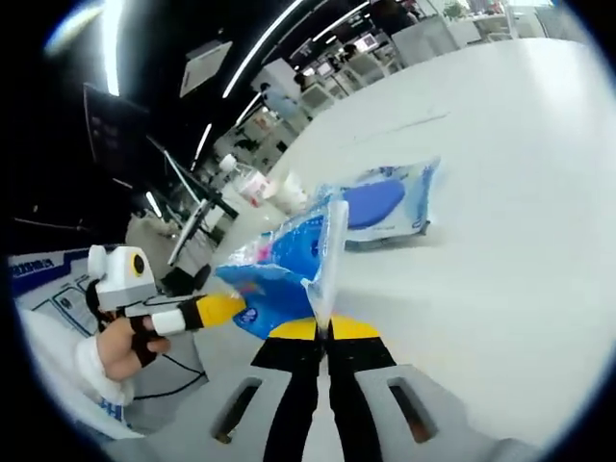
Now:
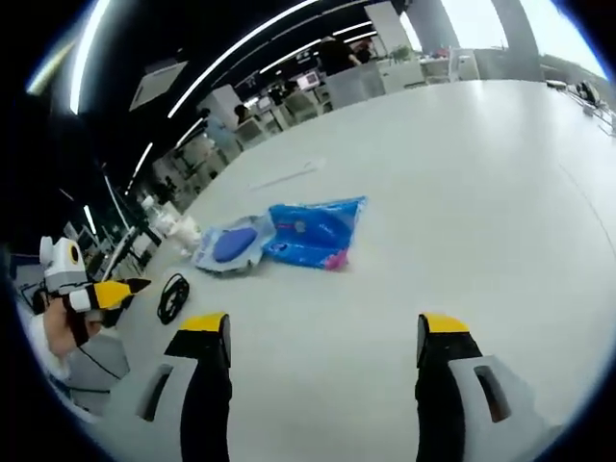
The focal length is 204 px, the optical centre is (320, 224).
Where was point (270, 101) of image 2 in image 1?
[330, 67]
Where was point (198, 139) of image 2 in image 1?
[259, 114]
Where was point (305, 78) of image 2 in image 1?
[362, 41]
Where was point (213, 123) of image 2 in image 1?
[274, 95]
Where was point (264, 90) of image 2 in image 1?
[321, 58]
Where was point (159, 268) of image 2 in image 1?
[241, 242]
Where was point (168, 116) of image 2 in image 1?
[223, 97]
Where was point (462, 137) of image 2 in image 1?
out of view
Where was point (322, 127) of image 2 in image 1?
[418, 78]
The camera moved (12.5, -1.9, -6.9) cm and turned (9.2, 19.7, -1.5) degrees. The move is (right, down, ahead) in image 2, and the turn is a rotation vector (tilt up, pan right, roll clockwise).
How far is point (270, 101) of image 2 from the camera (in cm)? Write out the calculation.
In image 1: (330, 67)
Lens distortion: too large to triangulate
Depth ≈ 310.6 cm
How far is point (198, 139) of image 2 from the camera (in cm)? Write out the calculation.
In image 1: (259, 114)
Lens distortion: too large to triangulate
Depth ≈ 450.9 cm
